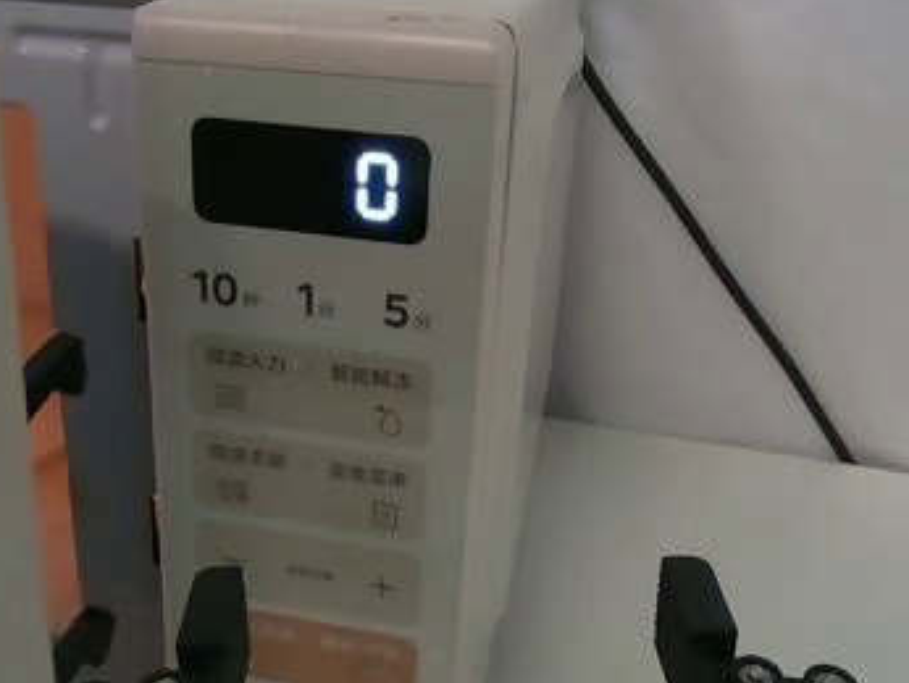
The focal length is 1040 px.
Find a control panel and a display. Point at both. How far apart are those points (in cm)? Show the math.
Control panel: at (319, 403), depth: about 23.9 cm
Display: at (308, 174), depth: about 21.9 cm
Offset across the image: about 5.1 cm
Depth offset = 23.9 - 21.9 = 2.0 cm
Straight-line distance = sqrt(offset across the image^2 + depth offset^2) = sqrt(5.1^2 + 2.0^2) = 5.5 cm
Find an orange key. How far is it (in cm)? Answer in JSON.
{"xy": [324, 671], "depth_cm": 26.7}
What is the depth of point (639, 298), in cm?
52.7
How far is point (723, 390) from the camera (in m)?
0.534
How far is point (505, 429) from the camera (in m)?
0.278
